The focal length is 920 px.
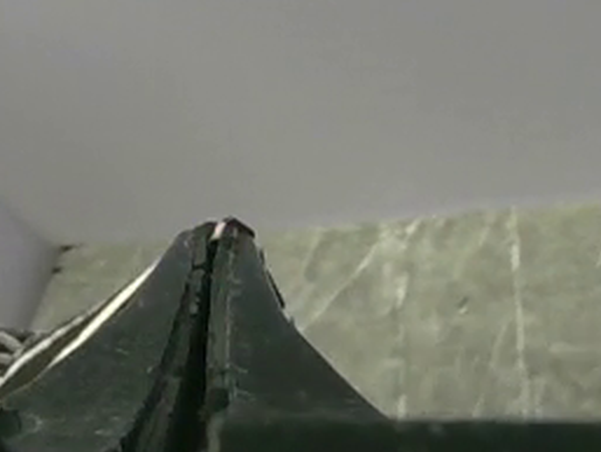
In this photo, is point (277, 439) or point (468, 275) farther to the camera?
point (468, 275)

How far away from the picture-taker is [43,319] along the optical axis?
102.2 centimetres

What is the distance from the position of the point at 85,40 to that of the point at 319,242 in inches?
11.33

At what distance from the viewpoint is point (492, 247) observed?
0.765m

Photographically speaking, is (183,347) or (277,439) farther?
(183,347)

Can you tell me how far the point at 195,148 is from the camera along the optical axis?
82.9cm

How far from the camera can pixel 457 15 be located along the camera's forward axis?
1.973ft

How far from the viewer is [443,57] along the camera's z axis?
0.640 m

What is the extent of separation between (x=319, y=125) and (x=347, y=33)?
0.120m

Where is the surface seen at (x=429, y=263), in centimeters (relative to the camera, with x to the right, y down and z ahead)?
(10.7, 3.0, 78.9)

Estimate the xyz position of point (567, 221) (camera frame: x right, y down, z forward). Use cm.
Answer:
(21.0, -0.5, 74.1)

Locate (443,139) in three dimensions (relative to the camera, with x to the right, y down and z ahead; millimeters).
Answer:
(111, -69, 726)

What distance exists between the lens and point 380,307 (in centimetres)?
79.1

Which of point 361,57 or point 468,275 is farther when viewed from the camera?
point 468,275

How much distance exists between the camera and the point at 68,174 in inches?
36.96

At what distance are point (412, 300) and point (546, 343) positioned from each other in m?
0.122

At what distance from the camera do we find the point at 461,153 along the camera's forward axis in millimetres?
736

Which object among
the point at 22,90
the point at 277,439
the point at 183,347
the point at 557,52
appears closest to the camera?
the point at 277,439

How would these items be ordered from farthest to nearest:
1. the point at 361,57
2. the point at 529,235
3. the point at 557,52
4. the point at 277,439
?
the point at 529,235 > the point at 361,57 > the point at 557,52 > the point at 277,439

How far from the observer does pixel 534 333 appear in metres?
0.707

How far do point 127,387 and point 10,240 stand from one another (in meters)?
1.038

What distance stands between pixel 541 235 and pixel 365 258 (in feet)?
0.517

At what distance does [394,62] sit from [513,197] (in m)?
0.184
